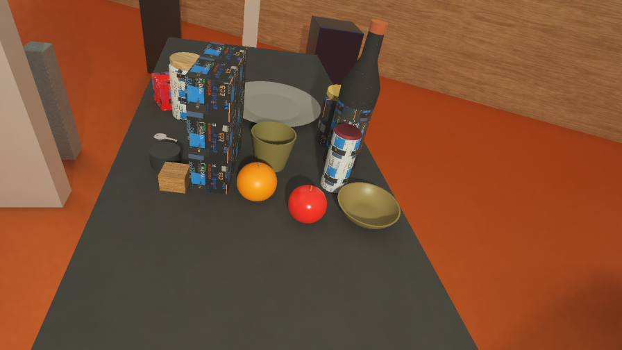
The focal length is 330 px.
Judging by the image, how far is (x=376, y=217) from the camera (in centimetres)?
62.6

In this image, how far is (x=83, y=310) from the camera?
15.95 inches

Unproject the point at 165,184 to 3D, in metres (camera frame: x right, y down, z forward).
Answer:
(-0.252, 0.016, 0.577)

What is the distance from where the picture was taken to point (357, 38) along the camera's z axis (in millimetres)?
2458

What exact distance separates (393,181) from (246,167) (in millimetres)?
1825

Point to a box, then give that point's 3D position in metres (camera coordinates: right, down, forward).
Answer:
(215, 115), at (-0.146, -0.091, 0.509)

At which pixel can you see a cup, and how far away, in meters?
[273, 136], 0.706 meters

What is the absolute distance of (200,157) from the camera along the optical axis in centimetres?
55.7

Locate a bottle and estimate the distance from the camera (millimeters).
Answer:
(360, 87), 614 millimeters

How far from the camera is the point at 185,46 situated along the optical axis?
1.137 meters

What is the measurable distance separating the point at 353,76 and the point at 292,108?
12.63 inches

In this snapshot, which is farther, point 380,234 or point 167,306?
point 380,234

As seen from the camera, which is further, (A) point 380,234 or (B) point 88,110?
(B) point 88,110

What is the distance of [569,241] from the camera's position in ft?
6.926

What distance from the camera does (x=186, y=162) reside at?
0.659 metres

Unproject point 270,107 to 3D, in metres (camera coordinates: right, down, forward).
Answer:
(-0.109, -0.181, 0.894)

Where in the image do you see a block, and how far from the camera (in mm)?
[174,177], 569 mm

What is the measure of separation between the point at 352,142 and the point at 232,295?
316 mm

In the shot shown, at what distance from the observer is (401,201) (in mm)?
2116

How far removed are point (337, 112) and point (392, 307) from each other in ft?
1.223

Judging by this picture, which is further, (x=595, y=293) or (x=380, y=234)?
(x=595, y=293)
